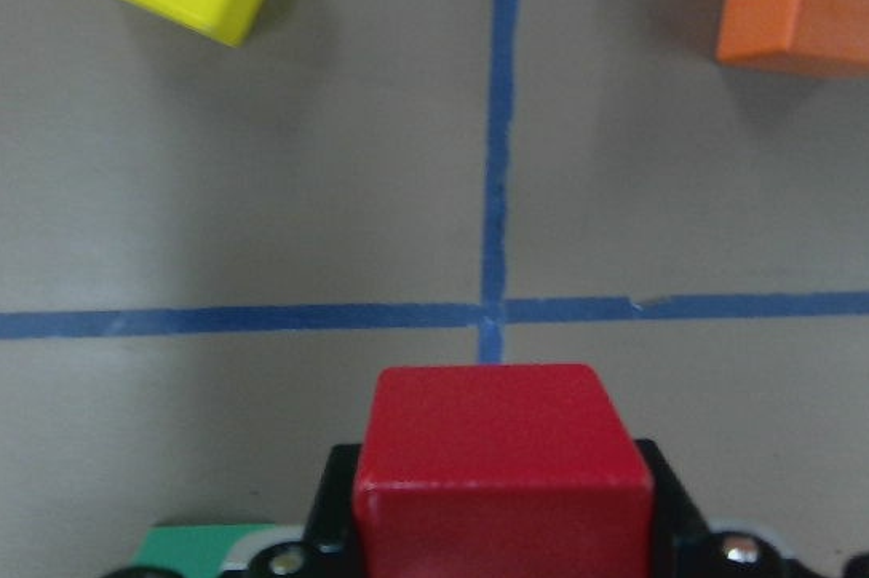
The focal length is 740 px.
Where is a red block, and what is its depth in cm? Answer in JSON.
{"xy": [503, 484], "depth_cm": 12.5}
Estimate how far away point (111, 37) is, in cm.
26.5
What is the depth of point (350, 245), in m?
0.28
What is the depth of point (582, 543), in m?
0.13
